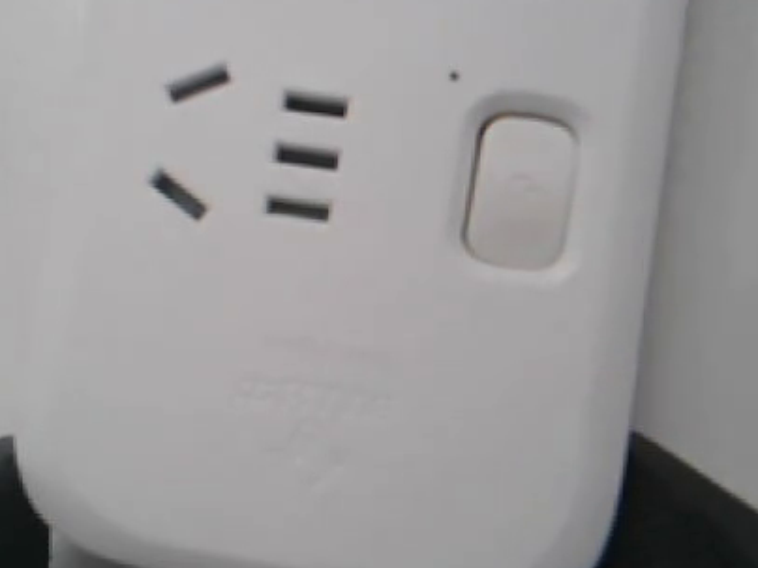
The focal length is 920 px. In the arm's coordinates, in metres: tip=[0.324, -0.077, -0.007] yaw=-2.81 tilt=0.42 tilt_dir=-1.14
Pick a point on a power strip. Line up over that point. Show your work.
Power strip: at (333, 355)
Going straight down, the gripper lands at: (323, 538)
Gap right in the picture ≈ 0.002 m
Gap up in the picture ≈ 0.024 m
Picture right, in the arm's axes = (cos(yaw), sin(yaw)) = (cos(-2.81), sin(-2.81)) = (-0.946, -0.326)
Picture up, in the arm's axes = (-sin(yaw), cos(yaw)) = (0.326, -0.946)
Move = gap right * picture right + gap up * picture up = 0.002 * (-0.946, -0.326) + 0.024 * (0.326, -0.946) = (0.006, -0.023) m
Target = tip + move = (0.324, -0.077) + (0.006, -0.023) = (0.330, -0.100) m
Length of the move = sqrt(0.006^2 + (-0.023)^2) = 0.024 m
Lined up to begin with (within 0.02 m)? 0.024 >= 0.02, so no
